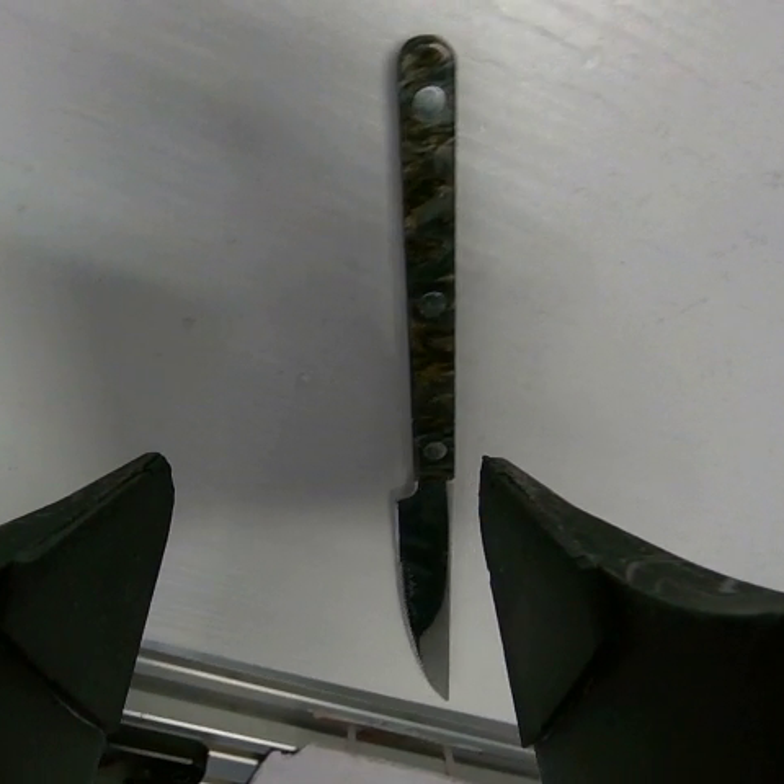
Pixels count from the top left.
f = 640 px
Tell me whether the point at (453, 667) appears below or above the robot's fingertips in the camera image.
below
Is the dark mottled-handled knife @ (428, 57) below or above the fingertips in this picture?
above
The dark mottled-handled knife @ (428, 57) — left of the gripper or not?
no
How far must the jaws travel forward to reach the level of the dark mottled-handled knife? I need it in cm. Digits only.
5.3
